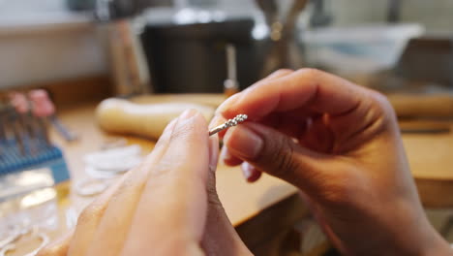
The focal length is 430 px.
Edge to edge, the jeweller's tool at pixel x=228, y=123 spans 3 millimetres.
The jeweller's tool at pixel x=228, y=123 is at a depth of 198 millimetres.
